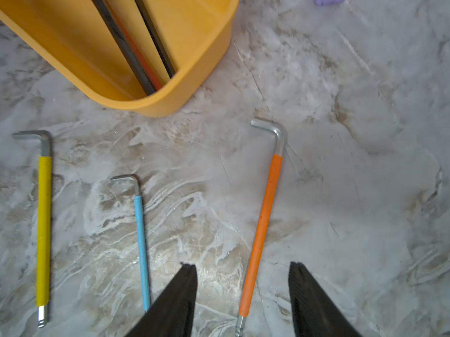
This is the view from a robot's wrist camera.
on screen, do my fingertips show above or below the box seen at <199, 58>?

below

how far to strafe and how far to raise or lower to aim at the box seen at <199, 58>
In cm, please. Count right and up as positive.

[-3.7, 8.7]

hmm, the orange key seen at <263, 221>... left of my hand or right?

right

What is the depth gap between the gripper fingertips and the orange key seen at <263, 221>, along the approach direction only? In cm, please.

9.4

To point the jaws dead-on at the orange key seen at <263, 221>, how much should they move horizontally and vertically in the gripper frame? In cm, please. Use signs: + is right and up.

[1.9, -5.5]

